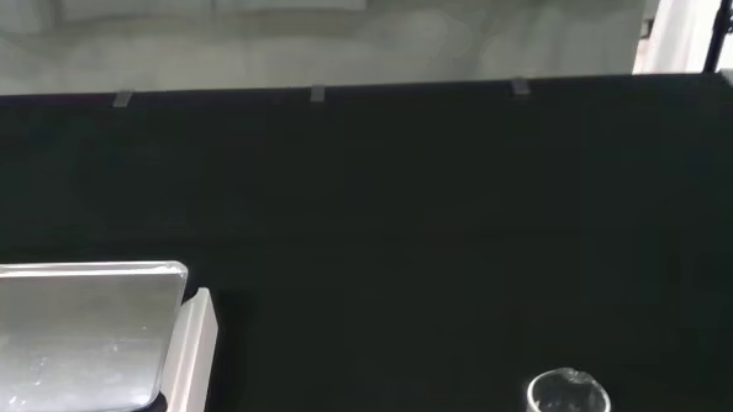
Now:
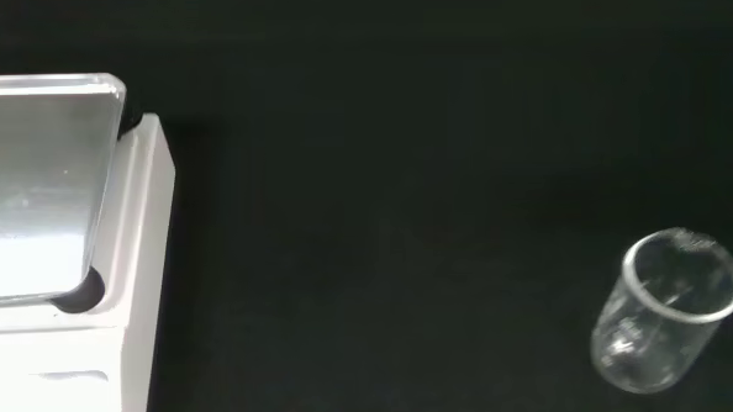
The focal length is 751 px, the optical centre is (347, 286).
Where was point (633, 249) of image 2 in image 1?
[533, 383]
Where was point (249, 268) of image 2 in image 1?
[269, 398]
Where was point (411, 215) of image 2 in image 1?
[391, 360]
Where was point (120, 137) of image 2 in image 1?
[182, 304]
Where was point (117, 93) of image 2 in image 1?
[182, 273]
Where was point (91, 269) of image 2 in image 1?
[160, 393]
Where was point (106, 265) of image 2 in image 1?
[169, 390]
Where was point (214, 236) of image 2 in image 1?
[244, 374]
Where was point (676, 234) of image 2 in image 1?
[565, 372]
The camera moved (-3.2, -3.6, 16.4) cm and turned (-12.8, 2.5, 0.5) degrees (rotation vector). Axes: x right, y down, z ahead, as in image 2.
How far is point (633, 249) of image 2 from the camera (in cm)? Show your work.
In image 1: (533, 383)
Lens distortion: small
Corrected for the turn = (533, 383) rotated by (12.8, -2.5, -0.5) degrees = (498, 213)
Parallax in x = 498 - 633 = -135 px
Pixels from centre = 498 - 347 = 151 px
Depth = (focal length × move right - pixels from centre × move ahead) / parallax = (751 × (-3.2) - 151 × 16.4) / (-135) = (-2403.2 - 2476.4) / (-135) = -4879.6 / (-135) = 36.1 cm
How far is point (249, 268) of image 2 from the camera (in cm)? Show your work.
In image 1: (269, 398)
Lens distortion: small
Corrected for the turn = (269, 398) rotated by (12.8, -2.5, -0.5) degrees = (237, 230)
Parallax in y = 230 - 268 = -38 px
Pixels from centre = 230 - 286 = -56 px
Depth = (focal length × move down - pixels from centre × move ahead) / parallax = (751 × (-3.6) - (-56) × 16.4) / (-38) = (-2703.6 - (-918.4)) / (-38) = -1785.2 / (-38) = 47.0 cm
